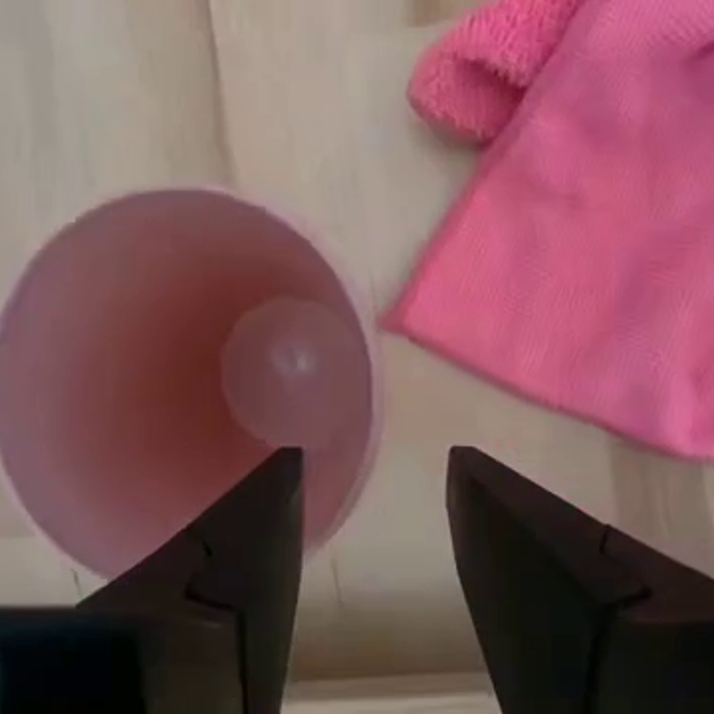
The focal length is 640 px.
[request] How deep is the pink cloth at (693, 268) relative to the fingertips, in the gripper's pointing direction?
A: 9.7 cm
B: 17.3 cm
[reply] A
[request] Which way, up or down in its own camera frame, should the end effector shift to point directly at the pink cloth at (693, 268)?
A: up
B: down
[reply] A
[request] Estimate how far from the lens the small pink cup is.
A: 2.2 cm
B: 4.6 cm
C: 9.5 cm
D: 19.8 cm
[reply] D
